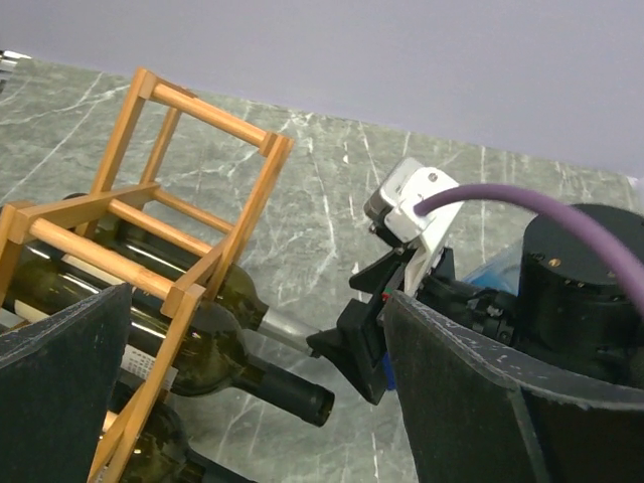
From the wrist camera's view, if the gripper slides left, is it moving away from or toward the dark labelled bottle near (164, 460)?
toward
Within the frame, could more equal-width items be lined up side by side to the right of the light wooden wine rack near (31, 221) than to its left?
yes
